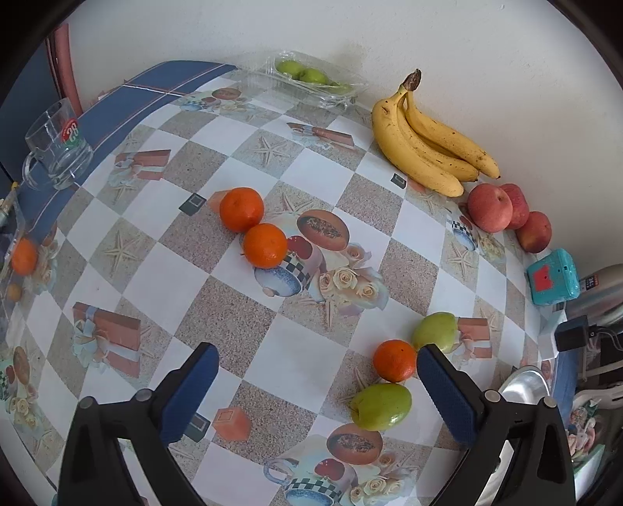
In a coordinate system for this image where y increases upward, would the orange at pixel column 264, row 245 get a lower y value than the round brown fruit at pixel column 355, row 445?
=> no
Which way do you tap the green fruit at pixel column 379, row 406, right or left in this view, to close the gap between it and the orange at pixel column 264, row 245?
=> left
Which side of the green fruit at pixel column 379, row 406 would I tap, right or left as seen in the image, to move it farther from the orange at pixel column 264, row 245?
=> left
